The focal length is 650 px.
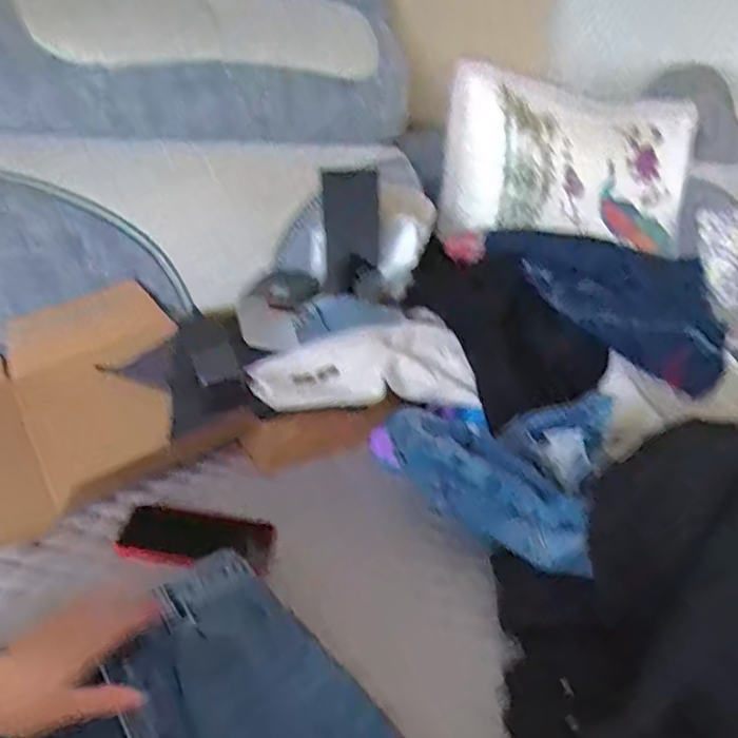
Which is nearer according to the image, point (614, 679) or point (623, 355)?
point (614, 679)

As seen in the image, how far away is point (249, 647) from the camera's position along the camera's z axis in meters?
0.592

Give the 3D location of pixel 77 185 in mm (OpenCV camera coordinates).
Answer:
(-619, -391, 1380)

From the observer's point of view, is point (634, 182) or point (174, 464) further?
point (634, 182)

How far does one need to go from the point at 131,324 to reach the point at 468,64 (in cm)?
96.7

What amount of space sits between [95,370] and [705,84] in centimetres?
197.8

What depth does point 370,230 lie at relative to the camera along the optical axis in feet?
3.706

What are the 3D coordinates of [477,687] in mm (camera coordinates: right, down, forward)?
(97, 288, 586)

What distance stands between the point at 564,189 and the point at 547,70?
349mm

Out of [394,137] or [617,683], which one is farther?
[394,137]

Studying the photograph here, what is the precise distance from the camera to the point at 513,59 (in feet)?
5.229

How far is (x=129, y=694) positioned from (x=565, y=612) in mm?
379

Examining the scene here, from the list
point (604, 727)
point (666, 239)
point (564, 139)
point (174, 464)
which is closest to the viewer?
point (604, 727)

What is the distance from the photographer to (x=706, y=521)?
1.698 feet

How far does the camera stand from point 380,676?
2.014 ft

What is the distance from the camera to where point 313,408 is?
824 mm

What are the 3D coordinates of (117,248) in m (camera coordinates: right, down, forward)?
(-0.437, -0.210, 1.130)

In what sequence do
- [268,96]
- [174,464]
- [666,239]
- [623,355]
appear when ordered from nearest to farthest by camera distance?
[174,464] < [623,355] < [268,96] < [666,239]

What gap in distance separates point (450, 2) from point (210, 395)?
3.214ft

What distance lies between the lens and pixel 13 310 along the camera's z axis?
1068mm

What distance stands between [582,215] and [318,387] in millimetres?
1042

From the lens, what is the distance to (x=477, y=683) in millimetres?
590

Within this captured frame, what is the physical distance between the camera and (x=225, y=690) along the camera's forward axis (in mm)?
547
